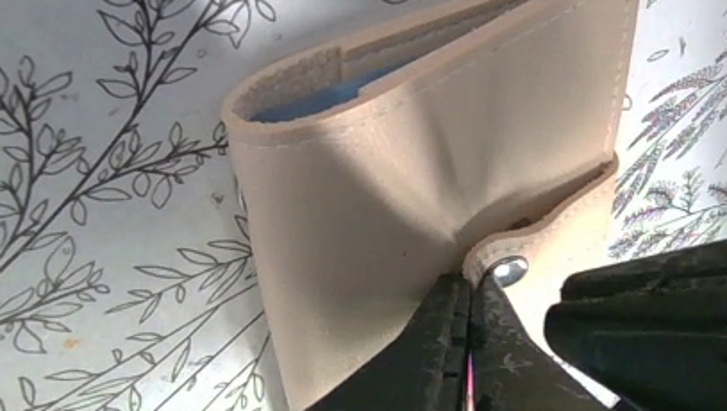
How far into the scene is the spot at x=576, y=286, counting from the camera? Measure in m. 0.127 m
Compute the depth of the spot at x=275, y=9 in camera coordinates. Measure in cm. 10.6 cm
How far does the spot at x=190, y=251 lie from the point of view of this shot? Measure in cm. 12.3 cm
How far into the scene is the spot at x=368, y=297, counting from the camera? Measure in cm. 12.9 cm
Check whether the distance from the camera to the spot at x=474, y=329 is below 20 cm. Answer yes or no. yes
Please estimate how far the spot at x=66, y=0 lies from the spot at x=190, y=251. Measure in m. 0.045 m
